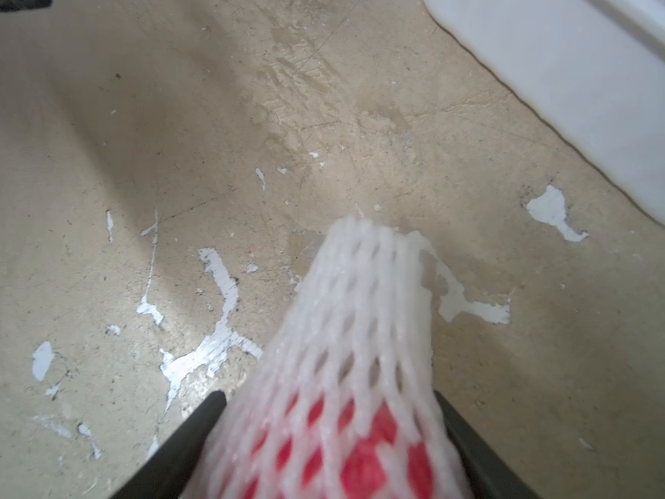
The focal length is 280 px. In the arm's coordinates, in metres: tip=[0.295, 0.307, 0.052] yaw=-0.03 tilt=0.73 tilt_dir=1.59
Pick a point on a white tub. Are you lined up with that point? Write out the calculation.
White tub: pixel (613, 66)
Where the gripper would land, going straight down: (327, 386)
Offset right in the picture ≈ 0.113 m
Offset up in the picture ≈ 0.118 m
Picture right, in the arm's axes = (cos(yaw), sin(yaw)) = (cos(-0.03), sin(-0.03)) = (1.000, -0.030)
Picture up, in the arm's axes = (-sin(yaw), cos(yaw)) = (0.030, 1.000)
Move = offset right * picture right + offset up * picture up = 0.113 * (1.000, -0.030) + 0.118 * (0.030, 1.000) = (0.117, 0.115) m
Target = tip + move = (0.295, 0.307) + (0.117, 0.115) = (0.412, 0.422) m
Distance to move = sqrt(0.117^2 + 0.115^2) = 0.164 m
Lined up (within 0.02 m)? 0.164 >= 0.02, so no
